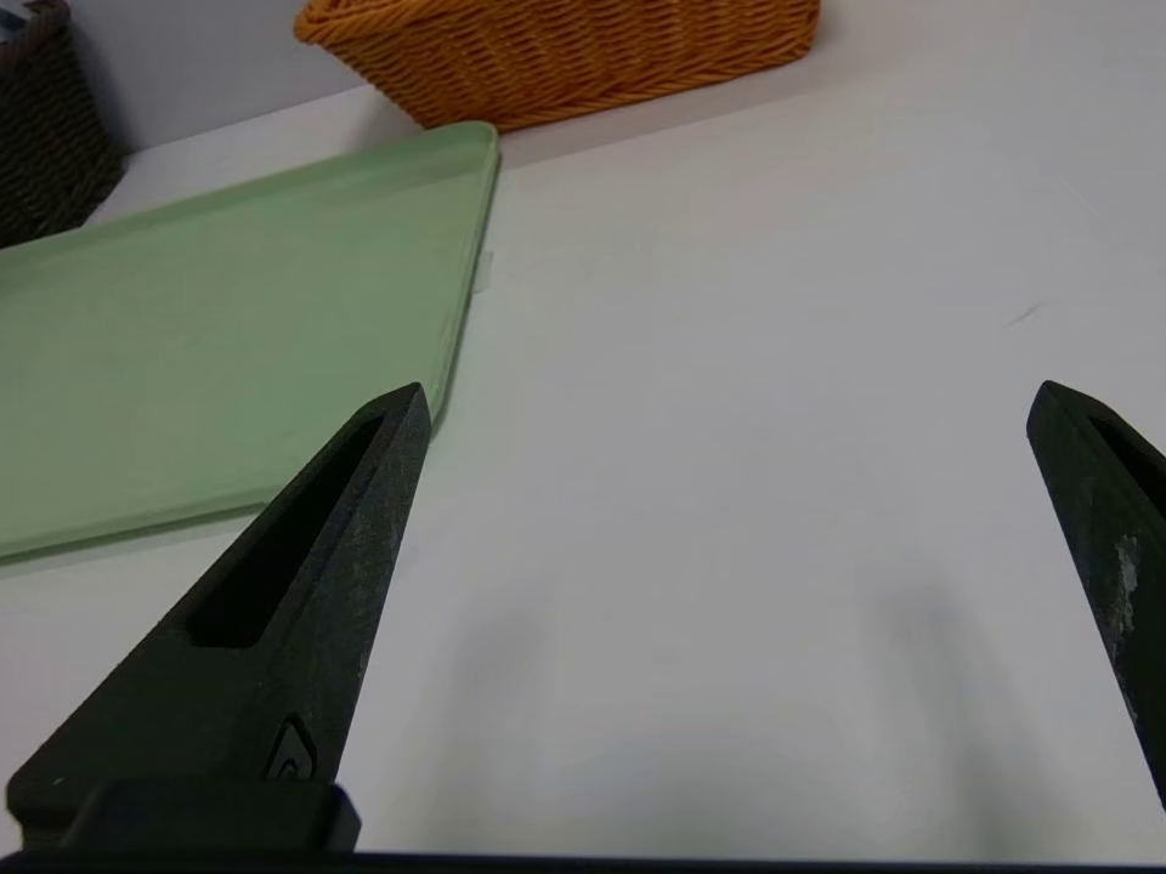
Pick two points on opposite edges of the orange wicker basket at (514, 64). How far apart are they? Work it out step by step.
Physical size ≈ 22.0 cm
Opposite edges: (349, 64), (779, 64)
Apparent size = 779 - 349 = 430 px
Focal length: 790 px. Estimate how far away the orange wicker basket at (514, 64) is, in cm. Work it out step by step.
Depth = focal length · physical size / apparent size = 790 · 22.0 / 430 = 40.4 cm
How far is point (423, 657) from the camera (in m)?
0.214
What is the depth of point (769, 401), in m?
0.246
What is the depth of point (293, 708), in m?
0.075
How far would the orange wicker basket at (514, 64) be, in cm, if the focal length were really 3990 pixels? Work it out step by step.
Depth = focal length · physical size / apparent size = 3990 · 22.0 / 430 = 204.1 cm
